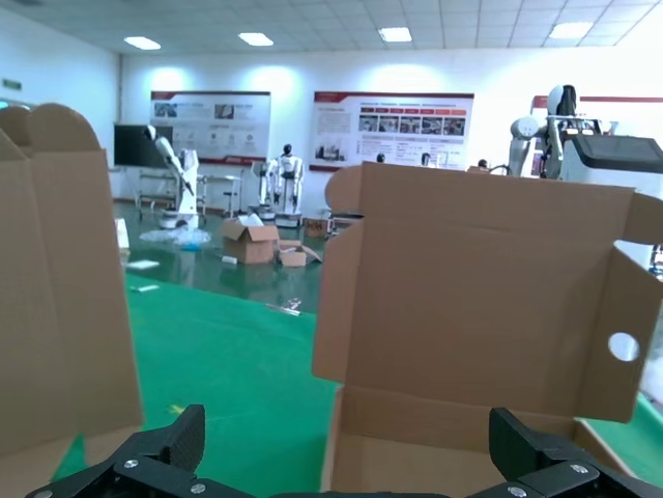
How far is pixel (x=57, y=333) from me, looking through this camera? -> 29.6 cm.
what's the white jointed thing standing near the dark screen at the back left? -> It's a white robot arm.
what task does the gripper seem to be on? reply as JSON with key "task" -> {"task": "handling or folding open cardboard boxes"}
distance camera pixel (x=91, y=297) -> 30.4 cm.
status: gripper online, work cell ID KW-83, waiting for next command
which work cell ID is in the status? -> KW-83
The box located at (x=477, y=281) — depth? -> 35.8 cm.
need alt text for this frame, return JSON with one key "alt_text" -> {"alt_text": "Wrist camera view of open cardboard boxes on a green surface, with robots and wall posters in the room behind"}
